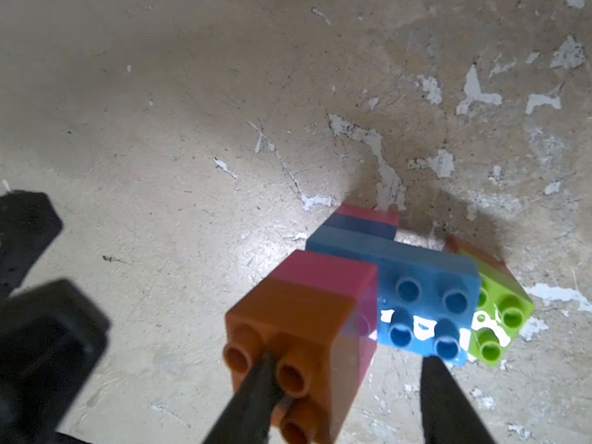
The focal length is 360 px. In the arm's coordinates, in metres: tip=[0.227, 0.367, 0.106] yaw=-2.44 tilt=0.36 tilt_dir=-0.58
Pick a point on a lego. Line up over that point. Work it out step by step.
Lego: pixel (292, 320)
Going straight down, the gripper lands at: (347, 379)
Gap right in the image ~ -0.015 m
Gap up in the image ~ 0.015 m
Image right, in the arm's axes = (cos(yaw), sin(yaw)) = (cos(-2.44), sin(-2.44)) = (-0.764, -0.645)
Image up, in the arm's axes = (-sin(yaw), cos(yaw)) = (0.645, -0.764)
Move = gap right * image right + gap up * image up = -0.015 * (-0.764, -0.645) + 0.015 * (0.645, -0.764) = (0.021, -0.002) m
New position = tip + move = (0.227, 0.367) + (0.021, -0.002) = (0.248, 0.365) m
Distance to move = sqrt(0.021**2 + (-0.002)**2) = 0.021 m
Lined up before moving (within 0.02 m)? 0.021 >= 0.02, so no
